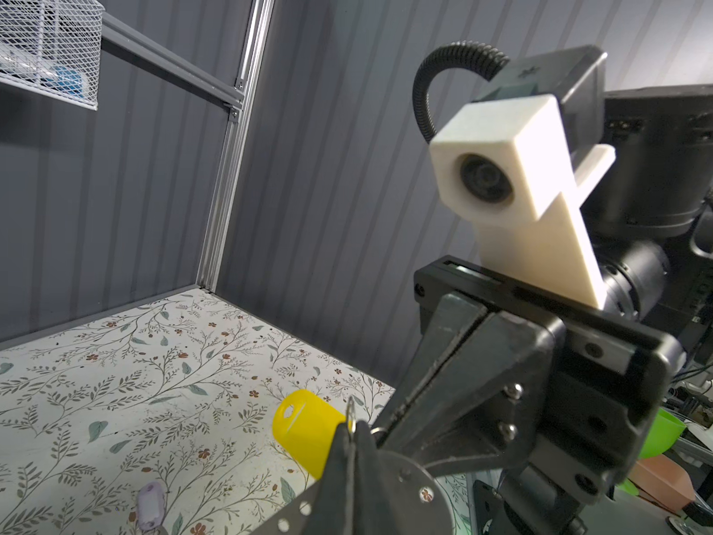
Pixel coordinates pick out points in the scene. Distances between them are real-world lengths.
spatial distance the spot at pixel (540, 384) to the spot at pixel (318, 183): 66.6 centimetres.
farther from lens, the spot at pixel (540, 135) or the spot at pixel (318, 183): The spot at pixel (318, 183).
the spot at pixel (540, 384) distance to camera: 11.8 centimetres.
the spot at pixel (5, 323) z distance from camera: 45.2 centimetres.
camera range to the spot at pixel (86, 281): 54.3 centimetres.
